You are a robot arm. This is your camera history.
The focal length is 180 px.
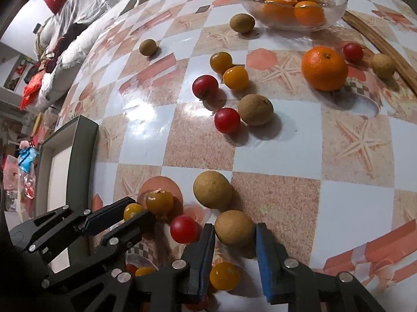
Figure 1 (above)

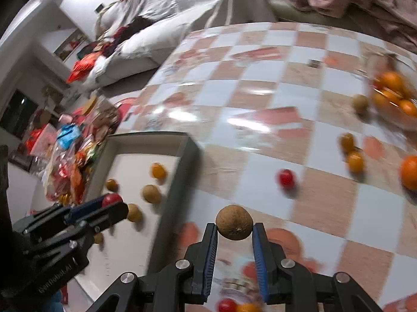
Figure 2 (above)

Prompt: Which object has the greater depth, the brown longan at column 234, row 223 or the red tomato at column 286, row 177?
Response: The red tomato, I'd say.

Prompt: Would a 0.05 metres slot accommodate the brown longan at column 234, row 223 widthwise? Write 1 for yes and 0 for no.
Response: 1

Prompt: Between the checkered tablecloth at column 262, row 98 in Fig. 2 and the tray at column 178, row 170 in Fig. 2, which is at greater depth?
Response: That's the checkered tablecloth.

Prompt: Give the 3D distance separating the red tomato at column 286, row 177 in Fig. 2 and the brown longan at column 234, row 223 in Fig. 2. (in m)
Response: The distance is about 0.086 metres.

